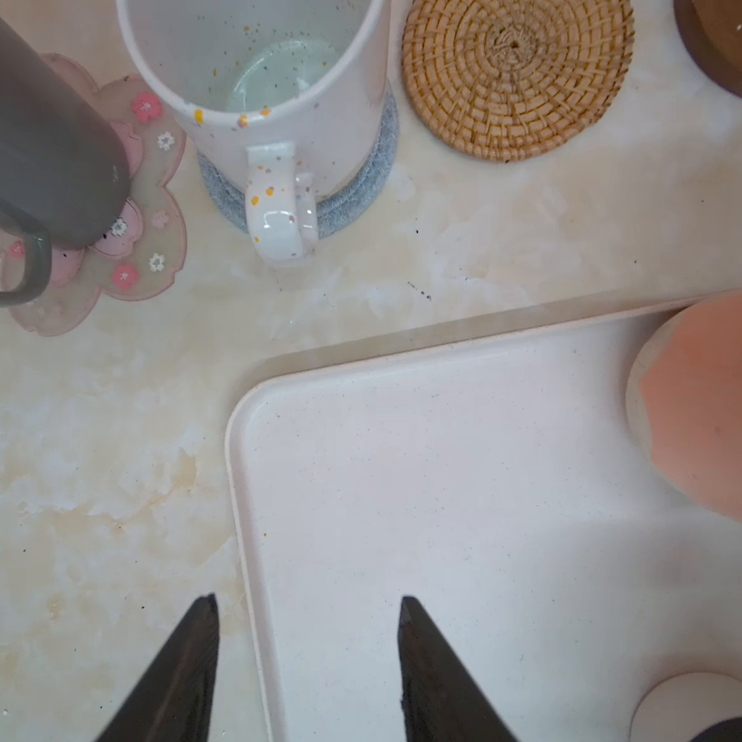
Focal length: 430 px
How far above or below the gripper's pointing line does the grey-blue coaster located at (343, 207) sit in the in-hand camera, in centimetres? No need to be exact. Use a full sentence.
To bring the jaws onto the grey-blue coaster vertically in the wrist view, the gripper should travel 6 cm up.
Distance-wise, which is closer to the fingertips: the white cup located at (266, 75) or the tray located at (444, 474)? Use a full sentence.
For the white cup located at (266, 75) versus the tray, the item nearer the tool tip is the tray.
Give me the depth of the grey-blue coaster. (Unit: centimetres) No need to be exact. Answer in a sentence.
The distance from the camera to the grey-blue coaster comes out to 22 cm.
What's the lateral misalignment of the grey-blue coaster relative to the jaws, in centimetres? No need to be exact. Use a full sentence.
The arm's lateral step to align the jaws with the grey-blue coaster is 2 cm to the right.
